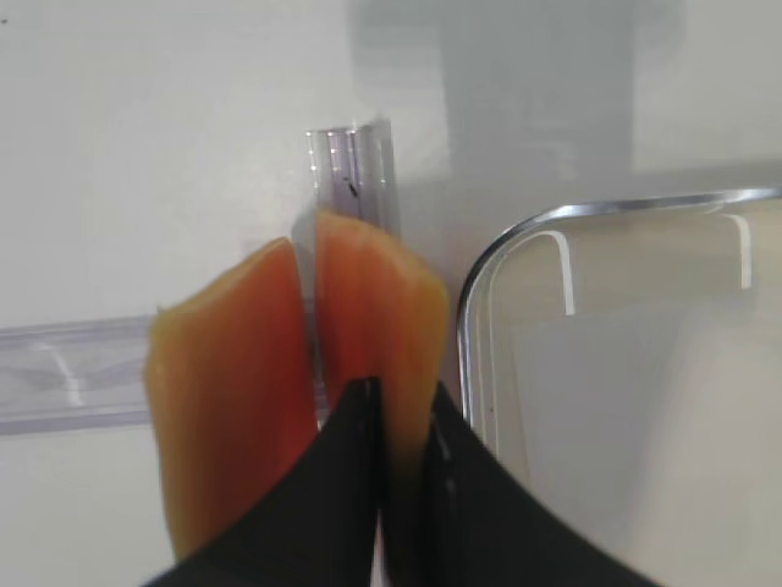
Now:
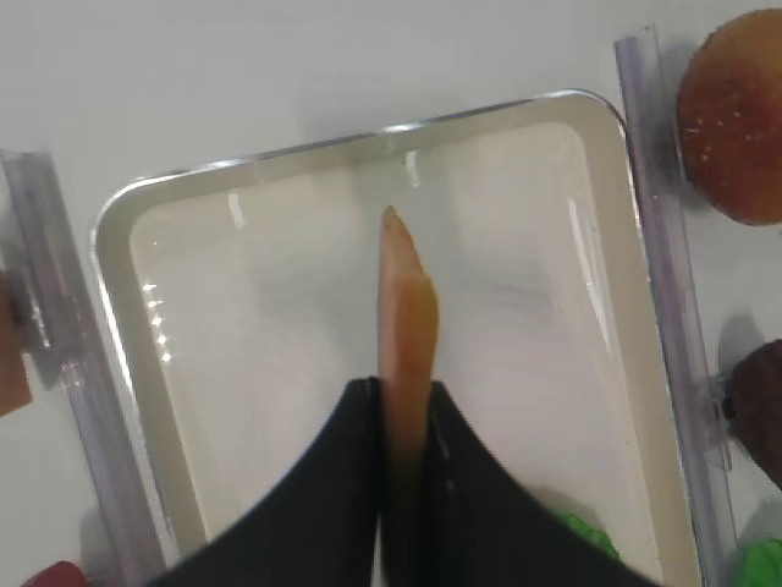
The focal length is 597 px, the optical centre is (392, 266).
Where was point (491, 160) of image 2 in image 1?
out of view
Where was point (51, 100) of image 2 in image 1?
[422, 34]
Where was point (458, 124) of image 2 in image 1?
out of view
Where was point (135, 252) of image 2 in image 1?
[494, 295]
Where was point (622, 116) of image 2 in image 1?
out of view
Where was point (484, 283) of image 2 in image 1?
out of view
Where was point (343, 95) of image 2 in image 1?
out of view
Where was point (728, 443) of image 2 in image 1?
out of view
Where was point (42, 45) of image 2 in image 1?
out of view
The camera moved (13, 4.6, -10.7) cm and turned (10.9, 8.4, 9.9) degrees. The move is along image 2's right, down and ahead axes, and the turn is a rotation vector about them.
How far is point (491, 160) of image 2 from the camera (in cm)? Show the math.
Same point in image 1: out of view, so can't triangulate
Estimated depth ≈ 30.8 cm
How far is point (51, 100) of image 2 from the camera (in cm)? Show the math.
Same point in image 1: (422, 34)
Lens distortion: small
With the camera's turn undone = (422, 34) rotated by (-10.9, -8.4, -9.9) degrees = (306, 161)
Disparity in x = 306 - 51 = 255 px
Pixels from centre = 306 - 392 = -86 px
Depth = (focal length * move right - pixels from centre * move ahead) / disparity = (597 * 13 - (-86) * (-10.7)) / 255 = (7761 - 920.2) / 255 = 6840.8 / 255 = 26.8 cm
